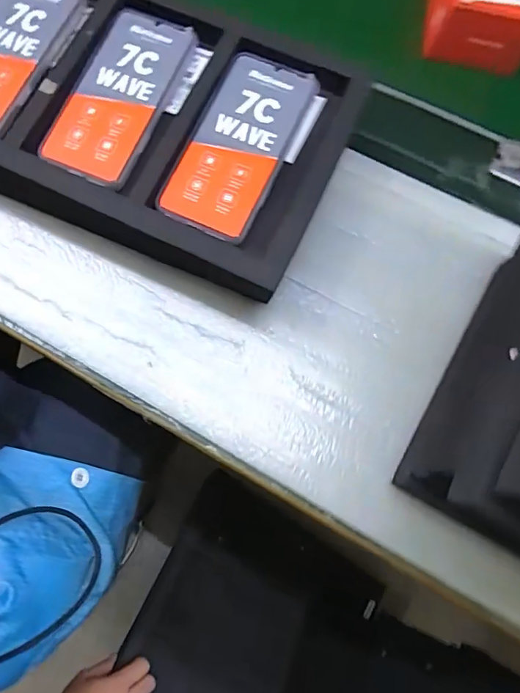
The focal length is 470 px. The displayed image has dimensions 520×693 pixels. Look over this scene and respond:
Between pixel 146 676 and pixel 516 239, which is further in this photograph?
pixel 146 676

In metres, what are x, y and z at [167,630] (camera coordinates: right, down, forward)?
(-0.131, 0.390, 0.629)

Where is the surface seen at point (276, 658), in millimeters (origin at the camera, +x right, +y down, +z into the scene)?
(18, 429, 653)

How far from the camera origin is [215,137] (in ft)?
1.285

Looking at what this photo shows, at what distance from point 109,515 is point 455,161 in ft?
1.611

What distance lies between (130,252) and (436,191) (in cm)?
28.5

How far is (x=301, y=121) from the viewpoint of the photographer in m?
0.412

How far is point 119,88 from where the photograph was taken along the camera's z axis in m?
0.395

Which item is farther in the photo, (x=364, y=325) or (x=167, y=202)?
(x=364, y=325)

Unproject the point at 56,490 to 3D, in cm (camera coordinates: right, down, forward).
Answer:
(-20.1, 14.1, 43.4)

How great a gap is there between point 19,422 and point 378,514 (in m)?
0.343

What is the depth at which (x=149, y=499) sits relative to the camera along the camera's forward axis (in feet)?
2.586

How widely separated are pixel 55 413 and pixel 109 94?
31.7 centimetres

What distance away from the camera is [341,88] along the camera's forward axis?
0.420 metres

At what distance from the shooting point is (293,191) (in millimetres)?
405

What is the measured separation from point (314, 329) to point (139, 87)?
256 millimetres

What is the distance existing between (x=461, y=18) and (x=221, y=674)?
798 millimetres

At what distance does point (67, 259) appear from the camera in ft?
1.335

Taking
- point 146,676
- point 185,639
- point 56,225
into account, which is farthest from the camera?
point 185,639

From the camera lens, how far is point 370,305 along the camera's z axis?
42.8 cm

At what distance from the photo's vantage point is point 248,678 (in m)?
0.632

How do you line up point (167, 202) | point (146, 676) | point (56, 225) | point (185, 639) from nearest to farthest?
point (167, 202), point (56, 225), point (146, 676), point (185, 639)

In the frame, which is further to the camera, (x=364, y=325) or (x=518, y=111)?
(x=518, y=111)
